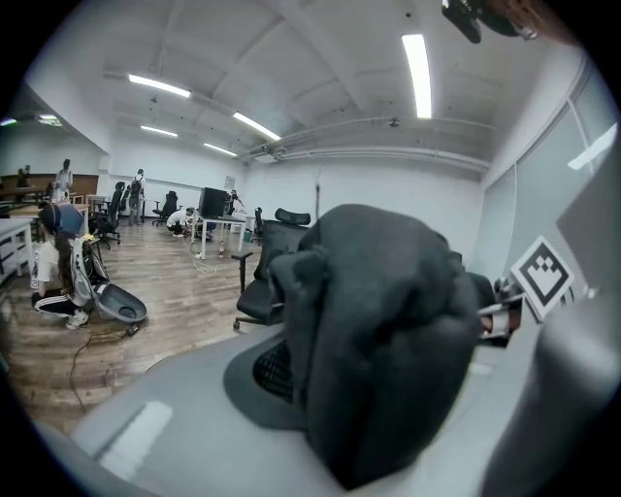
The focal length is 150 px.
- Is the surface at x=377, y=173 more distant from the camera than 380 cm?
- No
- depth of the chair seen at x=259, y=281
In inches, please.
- 47.9 in
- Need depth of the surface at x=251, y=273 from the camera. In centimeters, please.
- 230.5 cm
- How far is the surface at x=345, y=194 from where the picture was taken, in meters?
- 3.446 m
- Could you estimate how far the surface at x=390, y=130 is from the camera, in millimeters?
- 2513 mm
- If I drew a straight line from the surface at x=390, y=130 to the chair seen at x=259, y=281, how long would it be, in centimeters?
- 386.1 cm
